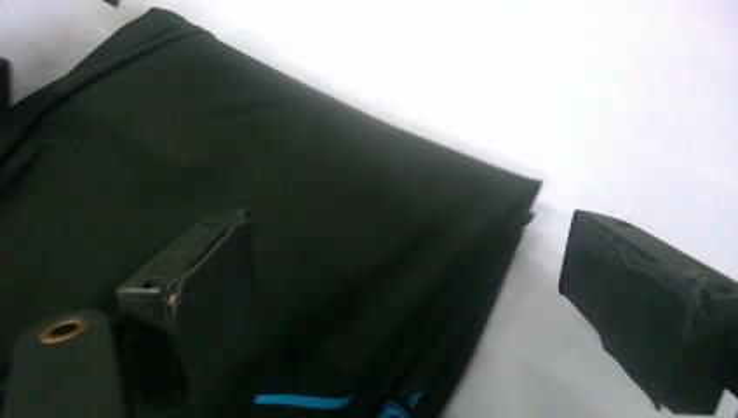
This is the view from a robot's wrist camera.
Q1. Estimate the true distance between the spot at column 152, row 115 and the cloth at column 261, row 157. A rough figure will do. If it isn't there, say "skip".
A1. 64 mm

